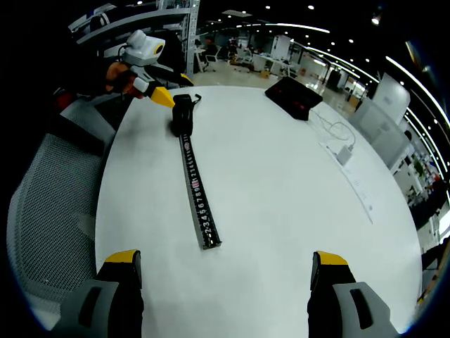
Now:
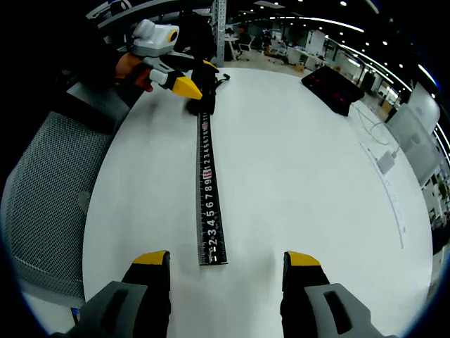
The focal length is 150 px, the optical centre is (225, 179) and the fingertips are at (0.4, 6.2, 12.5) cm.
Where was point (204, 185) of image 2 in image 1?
[194, 192]
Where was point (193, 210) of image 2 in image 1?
[190, 217]
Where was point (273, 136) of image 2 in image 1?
[243, 148]
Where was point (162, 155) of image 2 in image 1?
[155, 172]
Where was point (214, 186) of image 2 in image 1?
[203, 194]
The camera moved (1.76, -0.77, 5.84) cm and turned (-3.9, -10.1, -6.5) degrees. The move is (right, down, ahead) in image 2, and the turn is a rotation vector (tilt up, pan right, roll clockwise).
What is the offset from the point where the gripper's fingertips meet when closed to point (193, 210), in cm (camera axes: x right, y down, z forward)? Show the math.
In image 1: (190, 217)
Lens distortion: small
With the camera's turn undone = (190, 217) rotated by (3.9, 10.1, 6.5) degrees = (214, 203)
Disparity in x = 214 - 193 = 21 px
Pixels from centre = 214 - 225 = -11 px
Depth = (focal length * move right - pixels from centre * move ahead) / disparity = (150 * 1.76 - (-11) * 5.84) / 21 = (264 - (-64.24)) / 21 = 328.24 / 21 = 15.6 cm
Right of the camera: about -3.5 cm
Down from the camera: about 3.4 cm
Offset = (right, down, depth) - fingertips = (-3.5, 3.4, 15.6) - (0.4, 6.2, 12.5) = (-3.9, -2.8, 3.1) cm
Would closing now pinch that exact spot? no
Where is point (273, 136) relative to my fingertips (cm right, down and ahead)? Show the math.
In image 1: (243, 148)
Lens distortion: small
With the camera's turn undone = (243, 148) rotated by (3.9, 10.1, 6.5) degrees = (275, 140)
Disparity in y = 140 - 136 = 4 px, too small to triangulate
Depth: about 23.1 cm
Right of the camera: about 8.0 cm
Down from the camera: about -7.1 cm
Offset = (right, down, depth) - fingertips = (8.0, -7.1, 23.1) - (0.4, 6.2, 12.5) = (7.6, -13.3, 10.6) cm
Would closing now pinch that exact spot? no
